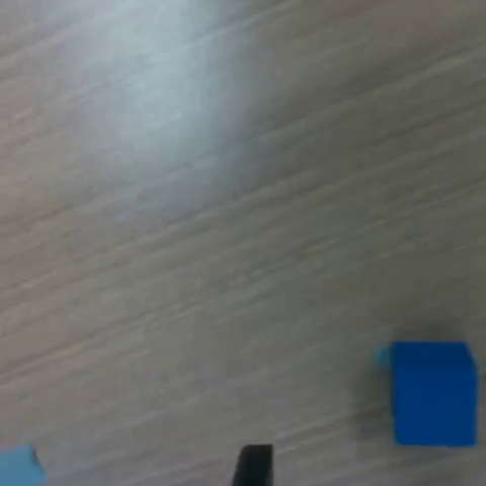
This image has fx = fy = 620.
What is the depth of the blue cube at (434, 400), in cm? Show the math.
True span ≈ 3.4 cm
Endpoints: (434, 342), (434, 444)
Span in pixels = 444 − 342 = 102 px
Depth = focal length × true span / span in pixels = 620 × 3.4 / 102 = 20.7 cm
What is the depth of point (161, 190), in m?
0.217
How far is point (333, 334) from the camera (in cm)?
21.9
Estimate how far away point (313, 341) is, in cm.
22.0
